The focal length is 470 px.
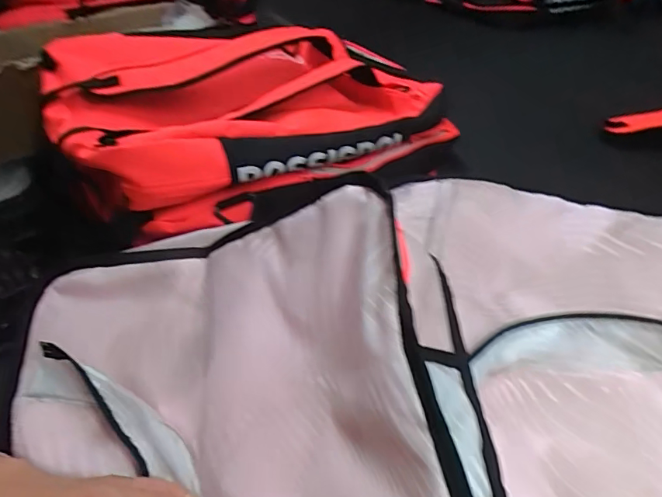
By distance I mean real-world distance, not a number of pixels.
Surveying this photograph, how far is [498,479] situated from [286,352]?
0.17 meters

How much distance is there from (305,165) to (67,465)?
1.196ft

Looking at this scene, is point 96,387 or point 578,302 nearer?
point 96,387

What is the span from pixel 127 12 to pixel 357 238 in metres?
0.77

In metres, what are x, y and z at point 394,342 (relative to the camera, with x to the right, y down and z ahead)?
(0.039, 0.057, 0.286)

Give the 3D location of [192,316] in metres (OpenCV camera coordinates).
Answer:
(-0.124, 0.061, 0.420)

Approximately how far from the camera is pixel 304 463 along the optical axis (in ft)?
1.06

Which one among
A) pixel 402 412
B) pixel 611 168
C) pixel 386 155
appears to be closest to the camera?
pixel 402 412

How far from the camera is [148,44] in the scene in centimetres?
68.1

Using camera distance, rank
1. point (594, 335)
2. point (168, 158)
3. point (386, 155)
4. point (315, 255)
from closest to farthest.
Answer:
point (315, 255), point (594, 335), point (168, 158), point (386, 155)

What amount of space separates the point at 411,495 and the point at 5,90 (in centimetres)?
74.9

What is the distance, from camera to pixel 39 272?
82.0 cm

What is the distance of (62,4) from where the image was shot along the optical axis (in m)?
0.83

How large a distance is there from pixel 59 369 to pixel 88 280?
8.0 cm

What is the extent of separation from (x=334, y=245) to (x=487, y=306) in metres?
0.16

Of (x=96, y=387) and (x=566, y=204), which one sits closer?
(x=96, y=387)

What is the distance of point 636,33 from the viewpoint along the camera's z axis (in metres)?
1.30

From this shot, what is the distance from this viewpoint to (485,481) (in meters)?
0.30

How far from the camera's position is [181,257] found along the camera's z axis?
0.44 meters

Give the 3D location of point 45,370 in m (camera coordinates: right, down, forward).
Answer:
(-0.241, 0.103, 0.396)

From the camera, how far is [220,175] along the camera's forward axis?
0.50m

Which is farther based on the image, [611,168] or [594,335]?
[611,168]

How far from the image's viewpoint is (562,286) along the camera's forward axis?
449mm
